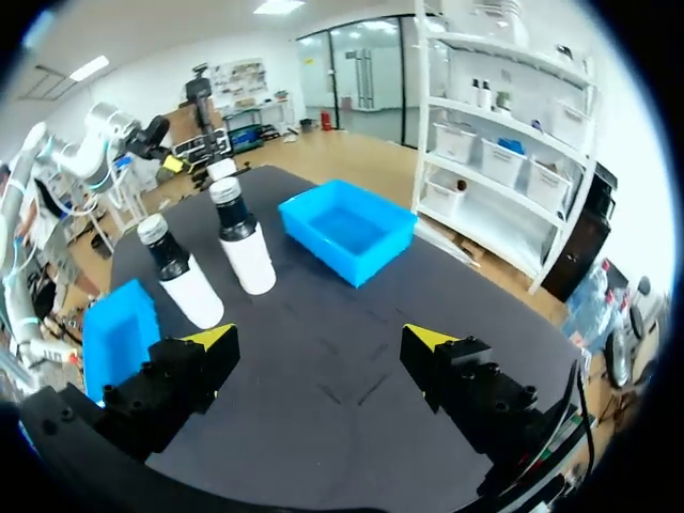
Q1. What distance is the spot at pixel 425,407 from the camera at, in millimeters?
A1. 220

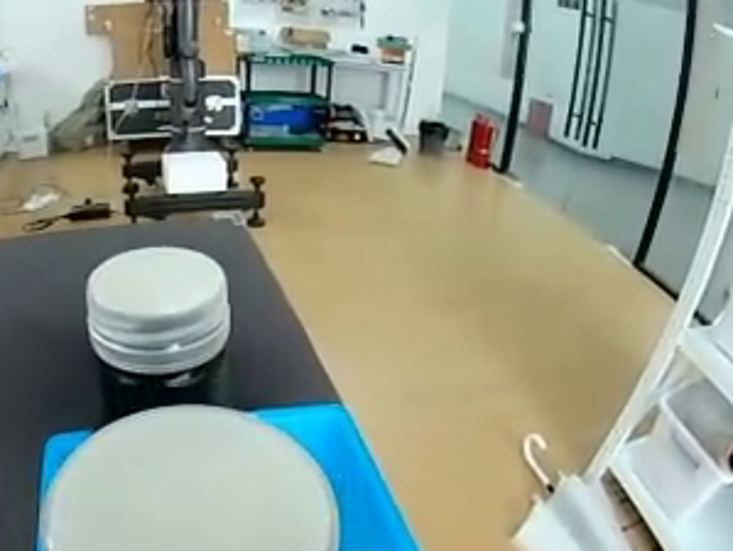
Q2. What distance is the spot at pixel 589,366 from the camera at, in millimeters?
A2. 1985

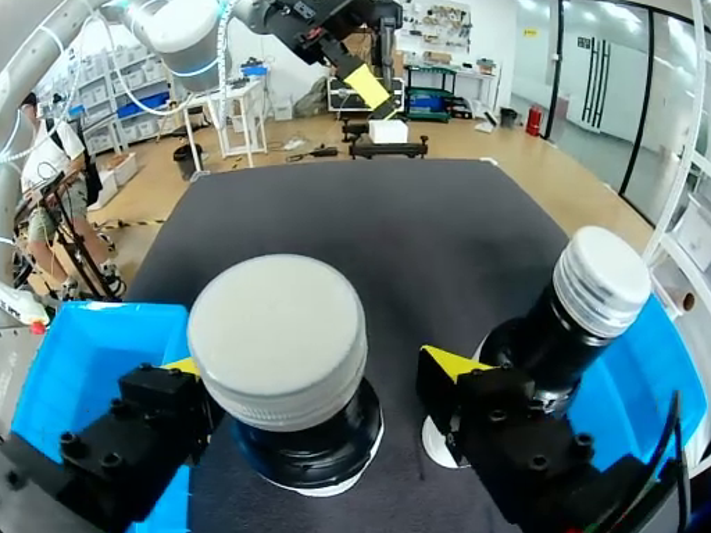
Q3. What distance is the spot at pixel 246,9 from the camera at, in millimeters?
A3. 226

